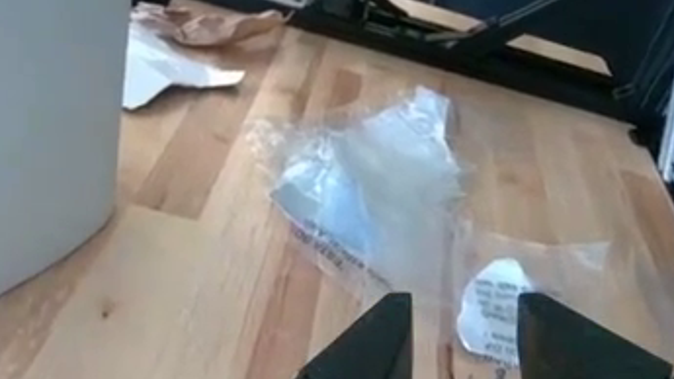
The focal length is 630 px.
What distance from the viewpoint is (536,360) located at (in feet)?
0.29

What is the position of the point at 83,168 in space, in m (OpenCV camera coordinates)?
(-0.135, -0.011, 0.356)

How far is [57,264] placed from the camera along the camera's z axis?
1.210 ft

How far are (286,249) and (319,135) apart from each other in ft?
0.44

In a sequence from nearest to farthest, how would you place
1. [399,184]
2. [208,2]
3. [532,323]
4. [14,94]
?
[532,323] → [14,94] → [399,184] → [208,2]

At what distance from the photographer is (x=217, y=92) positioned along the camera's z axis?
0.55m

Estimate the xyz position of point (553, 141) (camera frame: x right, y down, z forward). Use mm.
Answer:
(218, -48, 619)

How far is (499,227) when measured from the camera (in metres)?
0.49

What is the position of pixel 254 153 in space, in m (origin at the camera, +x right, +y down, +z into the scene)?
(-0.060, -0.027, 0.490)

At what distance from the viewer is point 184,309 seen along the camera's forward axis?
363mm

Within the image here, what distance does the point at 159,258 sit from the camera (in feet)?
1.27

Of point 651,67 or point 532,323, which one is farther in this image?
point 651,67

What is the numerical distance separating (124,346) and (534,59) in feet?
1.85

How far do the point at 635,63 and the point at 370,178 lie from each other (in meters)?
0.55

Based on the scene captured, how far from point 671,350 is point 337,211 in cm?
25.4

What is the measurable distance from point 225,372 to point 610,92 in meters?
0.56

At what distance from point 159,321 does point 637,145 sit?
532mm

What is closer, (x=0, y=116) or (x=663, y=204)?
(x=0, y=116)

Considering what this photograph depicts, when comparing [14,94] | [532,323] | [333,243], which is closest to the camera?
[532,323]

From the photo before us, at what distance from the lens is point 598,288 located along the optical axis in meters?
0.46

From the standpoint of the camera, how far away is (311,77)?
605 mm

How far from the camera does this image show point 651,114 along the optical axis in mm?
676
